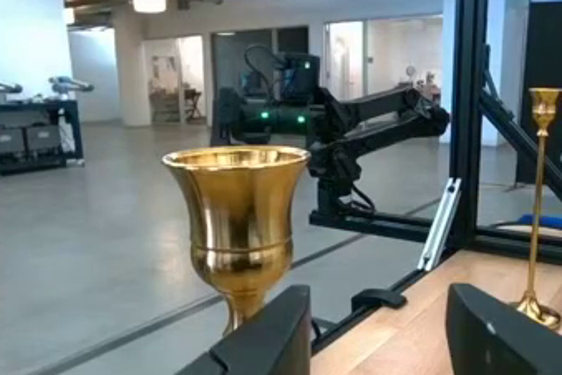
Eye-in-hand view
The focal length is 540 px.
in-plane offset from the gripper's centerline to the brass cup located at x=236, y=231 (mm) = left by 30; up by 11
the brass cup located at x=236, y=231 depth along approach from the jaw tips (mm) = 13
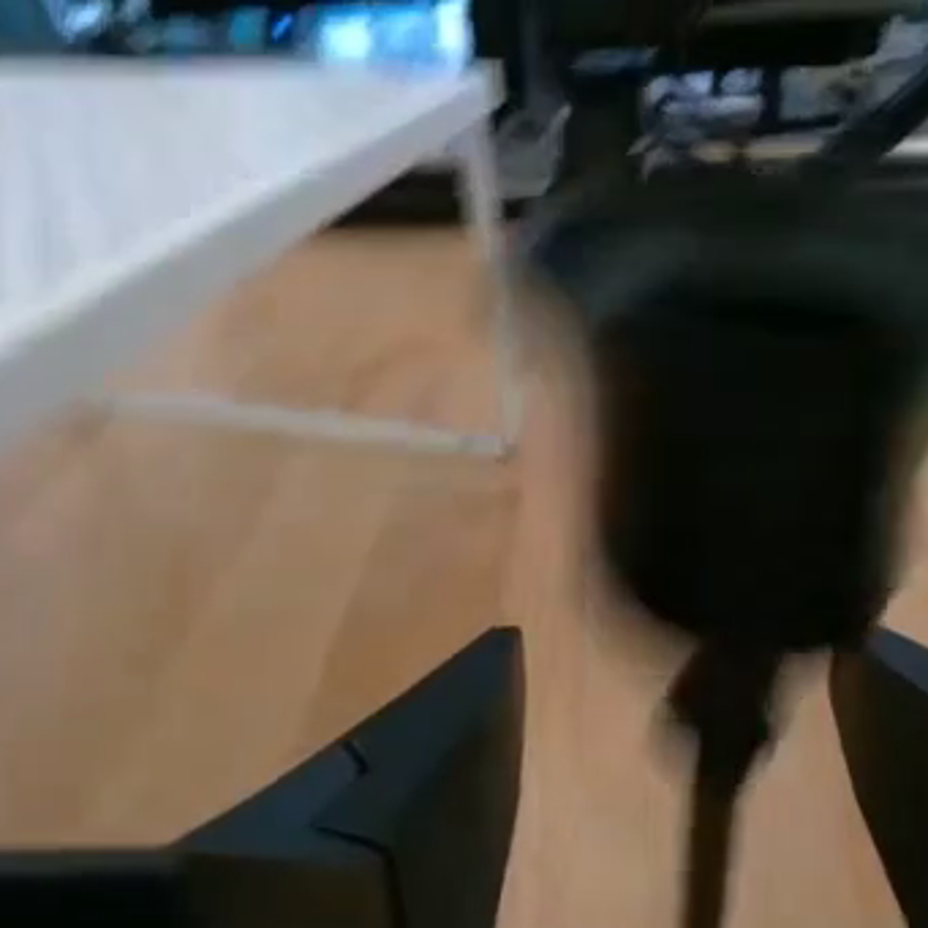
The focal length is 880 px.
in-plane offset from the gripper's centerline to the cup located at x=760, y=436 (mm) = right by 5; up by 34
